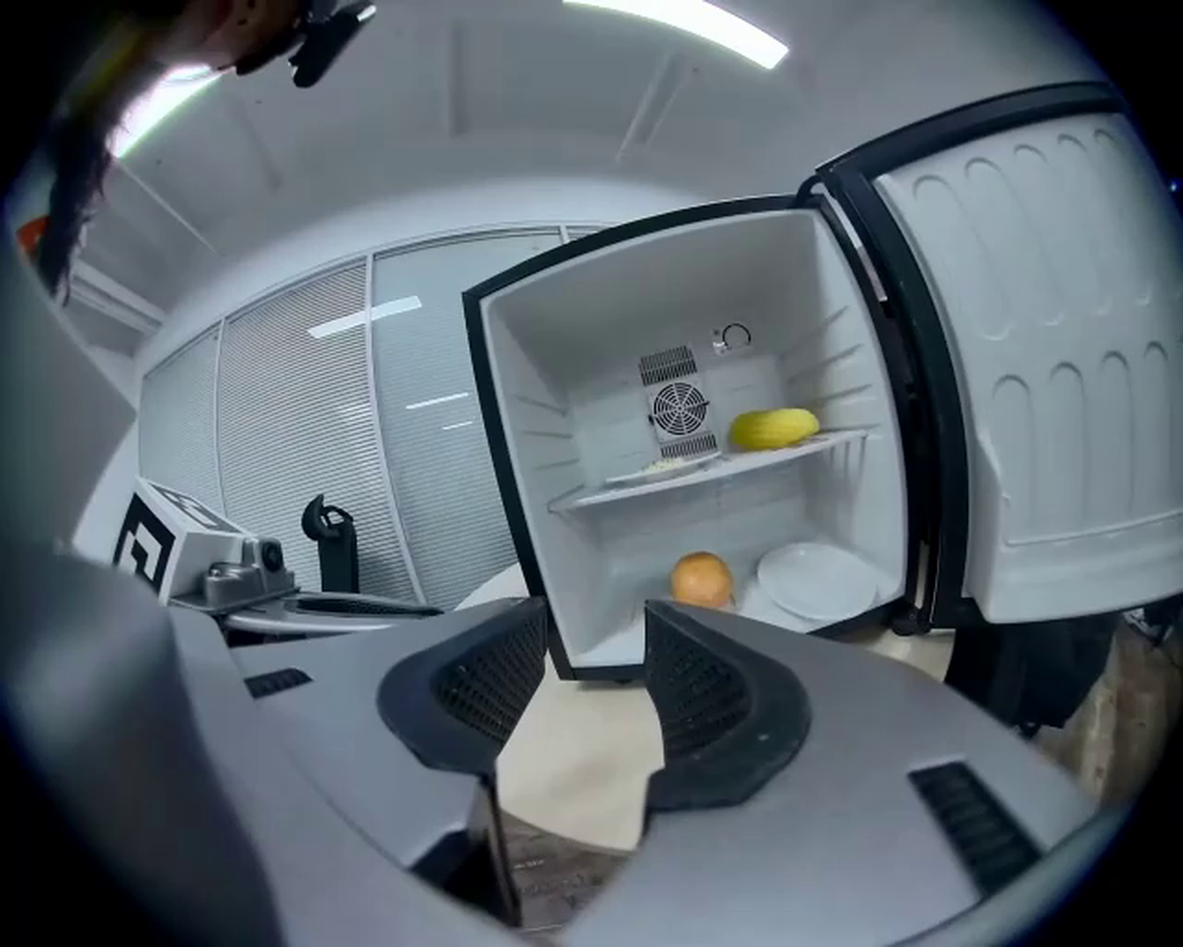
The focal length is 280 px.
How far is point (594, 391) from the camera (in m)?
0.448
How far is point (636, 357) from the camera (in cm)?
43.0
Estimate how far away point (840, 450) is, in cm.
27.3
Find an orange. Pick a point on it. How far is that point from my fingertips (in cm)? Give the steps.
Where the fingertips would meet: at (577, 599), depth ≈ 10.7 cm
Orange: at (699, 578), depth ≈ 28.3 cm
Forward = object depth - fingertip depth = 28.3 - 10.7 = 17.6 cm
Right of the fingertips ≈ 12.2 cm
Down from the fingertips ≈ 6.7 cm
Straight-line distance = √(forward² + right² + down²) = √(17.6² + 12.2² + 6.7²) = 22.4 cm
